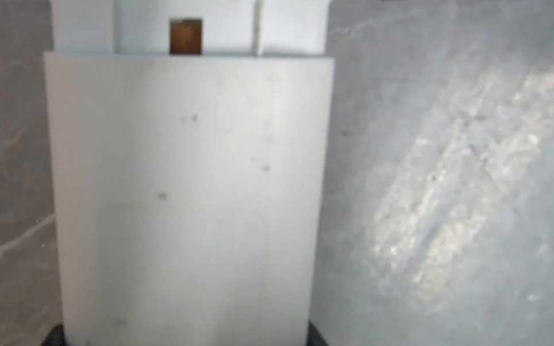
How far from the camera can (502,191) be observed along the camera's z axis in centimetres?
9.3

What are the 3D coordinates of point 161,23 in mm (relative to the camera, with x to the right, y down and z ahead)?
(-21, -25, 64)

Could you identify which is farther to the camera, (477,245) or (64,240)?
(477,245)

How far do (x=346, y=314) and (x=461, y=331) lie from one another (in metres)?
0.024

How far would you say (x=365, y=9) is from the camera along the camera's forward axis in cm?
8.1

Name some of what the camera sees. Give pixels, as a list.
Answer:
- remote control (189, 176)

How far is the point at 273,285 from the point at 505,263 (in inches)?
1.99

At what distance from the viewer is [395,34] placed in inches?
3.26

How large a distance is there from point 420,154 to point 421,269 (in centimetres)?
2.5

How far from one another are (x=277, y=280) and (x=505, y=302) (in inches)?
2.03

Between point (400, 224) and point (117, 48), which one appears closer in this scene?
point (117, 48)

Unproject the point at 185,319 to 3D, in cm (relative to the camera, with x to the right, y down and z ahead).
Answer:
(-1.9, 2.7, 7.9)

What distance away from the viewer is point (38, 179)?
0.093 m

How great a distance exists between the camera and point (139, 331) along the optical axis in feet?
0.257

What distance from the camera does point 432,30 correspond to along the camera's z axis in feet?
0.271

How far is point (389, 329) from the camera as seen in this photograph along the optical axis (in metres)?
0.104

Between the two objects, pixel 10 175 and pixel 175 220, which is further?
pixel 10 175

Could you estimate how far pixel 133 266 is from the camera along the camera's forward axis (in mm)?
74
